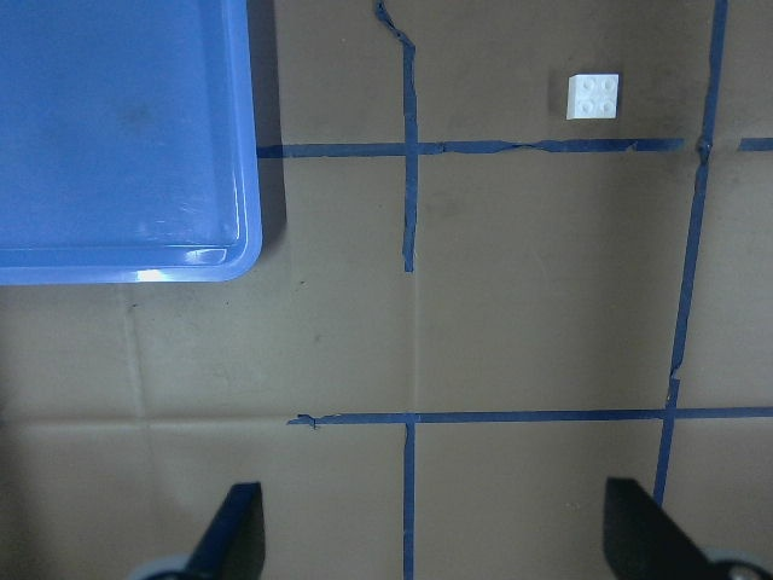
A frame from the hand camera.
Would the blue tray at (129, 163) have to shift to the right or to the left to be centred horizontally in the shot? Right.
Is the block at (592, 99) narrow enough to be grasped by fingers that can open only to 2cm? No.
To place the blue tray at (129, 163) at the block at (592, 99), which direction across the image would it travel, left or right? Right.
